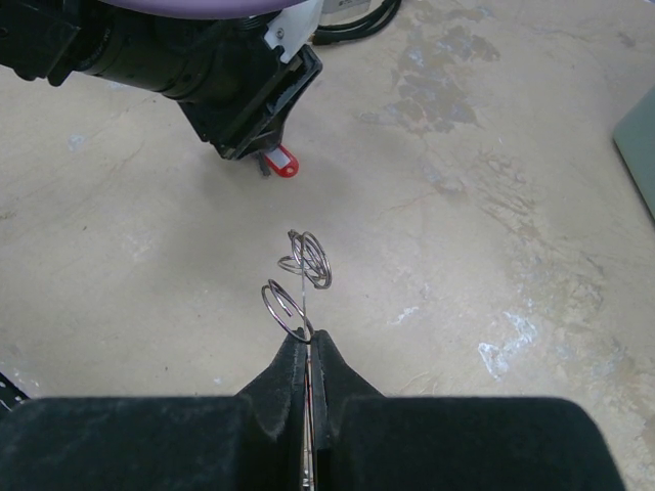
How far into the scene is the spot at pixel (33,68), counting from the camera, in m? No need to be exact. Approximately 0.19 m
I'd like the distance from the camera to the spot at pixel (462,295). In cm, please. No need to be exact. Approximately 39 cm
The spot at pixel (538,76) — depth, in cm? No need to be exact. Approximately 47 cm
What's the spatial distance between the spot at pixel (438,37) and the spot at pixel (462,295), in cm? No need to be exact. Approximately 28 cm
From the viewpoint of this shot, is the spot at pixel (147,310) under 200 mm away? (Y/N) N
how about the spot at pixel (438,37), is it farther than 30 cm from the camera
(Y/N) Y
